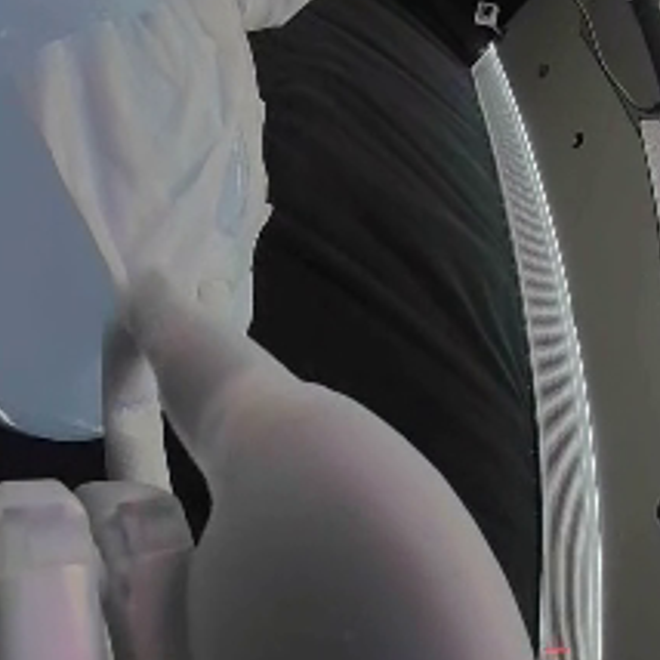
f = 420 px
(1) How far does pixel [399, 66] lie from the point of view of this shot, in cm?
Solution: Its depth is about 185.9 centimetres.
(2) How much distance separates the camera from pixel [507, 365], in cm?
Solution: Around 144.6 centimetres.
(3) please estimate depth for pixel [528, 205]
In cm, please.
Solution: That's 185.3 centimetres.
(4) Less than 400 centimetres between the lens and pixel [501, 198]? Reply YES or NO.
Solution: YES.
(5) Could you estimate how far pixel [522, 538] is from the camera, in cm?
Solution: Around 121.4 centimetres.
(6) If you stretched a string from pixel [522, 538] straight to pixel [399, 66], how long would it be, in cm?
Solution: roughly 162.1 centimetres
